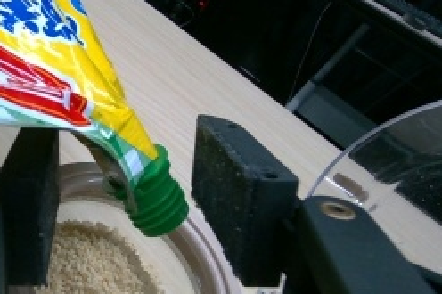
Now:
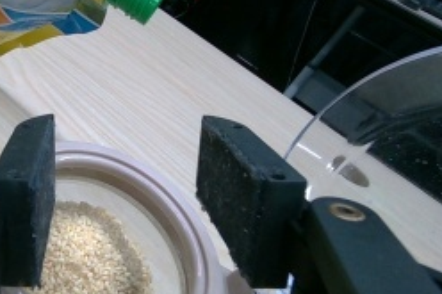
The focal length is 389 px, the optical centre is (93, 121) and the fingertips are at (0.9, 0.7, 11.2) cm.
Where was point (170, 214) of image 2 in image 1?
[192, 243]
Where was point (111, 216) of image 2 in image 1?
[126, 238]
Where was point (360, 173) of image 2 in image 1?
[389, 211]
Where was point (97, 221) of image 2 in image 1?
[115, 245]
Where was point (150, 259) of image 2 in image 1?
[165, 284]
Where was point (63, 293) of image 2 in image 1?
out of view
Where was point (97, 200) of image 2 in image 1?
[113, 221]
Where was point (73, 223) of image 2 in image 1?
[92, 246]
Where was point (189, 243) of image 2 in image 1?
[213, 275]
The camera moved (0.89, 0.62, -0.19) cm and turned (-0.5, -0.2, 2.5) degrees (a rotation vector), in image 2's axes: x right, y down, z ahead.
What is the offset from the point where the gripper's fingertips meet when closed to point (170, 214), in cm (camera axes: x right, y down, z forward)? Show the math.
Match in image 1: (192, 243)
Lens distortion: small
Corrected for the turn = (192, 243) rotated by (0.5, 0.2, -2.5) degrees = (198, 235)
Shift in x = 198 - 170 = 28 px
Pixels from centre = 198 - 93 = 105 px
Depth = (focal length × move right - pixels from centre × move ahead) / shift = (389 × 0.89 - 105 × (-0.19)) / 28 = (346.21 - (-19.95)) / 28 = 366.16 / 28 = 13.1 cm
Right of the camera = (x - centre x) × depth / focal length = (170 - 93) × 13.1 / 389 = 2.6 cm
Down from the camera = (y - centre y) × depth / focal length = (214 - 121) × 13.1 / 389 = 3.1 cm
From the fingertips = (right, down, depth) - fingertips = (2.6, 3.1, 13.1) - (0.9, 0.7, 11.2) = (1.7, 2.4, 1.9) cm
Would the fingertips close on that exact spot? no
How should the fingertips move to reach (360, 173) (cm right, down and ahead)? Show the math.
Match in image 1: (389, 211)
Lens distortion: small
Corrected for the turn = (389, 211) rotated by (0.5, 0.2, -2.5) degrees = (394, 195)
Shift in x = 394 - 360 = 34 px
Pixels from centre = 394 - 93 = 301 px
Depth = (focal length × move right - pixels from centre × move ahead) / shift = (389 × 0.89 - 301 × (-0.19)) / 34 = (346.21 - (-57.19)) / 34 = 403.4 / 34 = 11.9 cm
Right of the camera = (x - centre x) × depth / focal length = (360 - 93) × 11.9 / 389 = 8.2 cm
Down from the camera = (y - centre y) × depth / focal length = (173 - 121) × 11.9 / 389 = 1.6 cm
From the fingertips = (right, down, depth) - fingertips = (8.2, 1.6, 11.9) - (0.9, 0.7, 11.2) = (7.3, 0.9, 0.7) cm
Would the fingertips close on that exact spot? no
